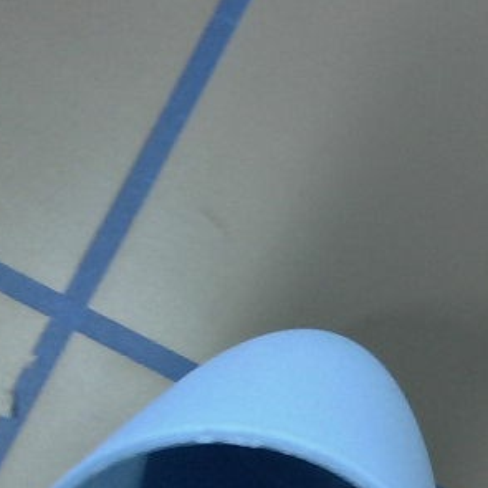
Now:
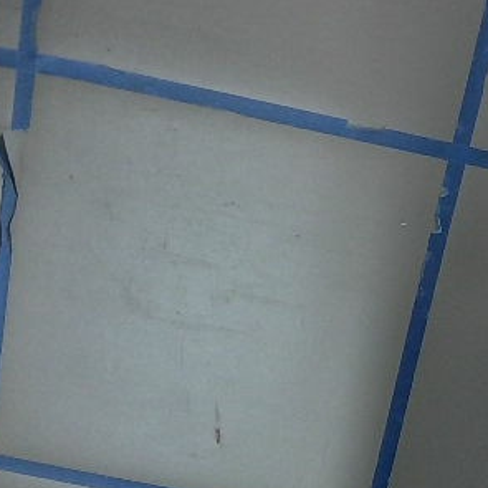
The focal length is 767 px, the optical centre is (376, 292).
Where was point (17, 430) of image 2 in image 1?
out of view
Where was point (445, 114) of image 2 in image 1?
[61, 251]
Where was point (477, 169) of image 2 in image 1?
[90, 341]
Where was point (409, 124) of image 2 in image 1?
[5, 251]
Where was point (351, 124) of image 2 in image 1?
out of view
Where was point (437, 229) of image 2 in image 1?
[12, 411]
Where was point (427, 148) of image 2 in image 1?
[24, 291]
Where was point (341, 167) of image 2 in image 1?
out of view
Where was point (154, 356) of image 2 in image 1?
out of view
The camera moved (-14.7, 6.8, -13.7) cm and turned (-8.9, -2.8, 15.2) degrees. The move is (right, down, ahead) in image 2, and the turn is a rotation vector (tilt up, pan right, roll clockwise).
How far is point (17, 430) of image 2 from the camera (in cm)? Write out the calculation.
In image 1: out of view, so can't triangulate
Estimated depth ≈ 46.3 cm
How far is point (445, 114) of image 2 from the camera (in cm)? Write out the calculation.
In image 1: (61, 251)
Lens distortion: small
Corrected for the turn = (61, 251) rotated by (8.9, 2.8, -15.2) degrees = (85, 212)
Disparity in x = 85 − 445 = -360 px
Pixels from centre = 85 − 376 = -291 px
Depth = (focal length × move right − pixels from centre × move ahead) / disparity = (767 × (-14.7) − (-291) × (-13.7)) / (-360) = (-11274.9 − 3986.7) / (-360) = -15261.6 / (-360) = 42.4 cm
